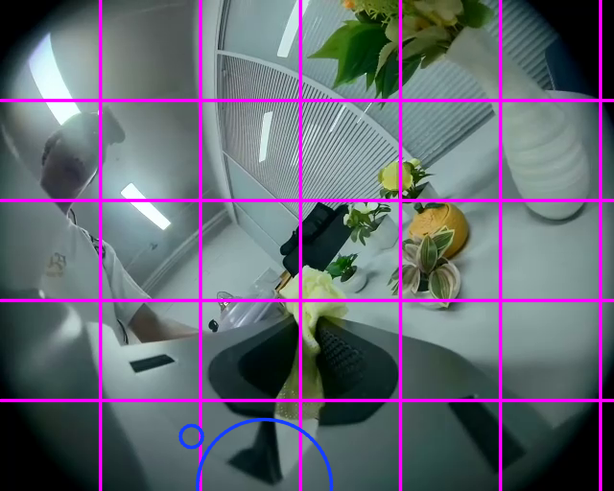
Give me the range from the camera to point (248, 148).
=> Approximately 1.20 m.
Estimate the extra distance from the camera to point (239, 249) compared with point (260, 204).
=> Roughly 1.45 m farther from the camera.
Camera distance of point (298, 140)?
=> Somewhere near 0.84 m.
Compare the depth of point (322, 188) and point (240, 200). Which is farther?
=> I'd go with point (240, 200).
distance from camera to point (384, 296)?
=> Depth: 0.24 m.
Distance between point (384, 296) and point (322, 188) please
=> Roughly 0.92 m.
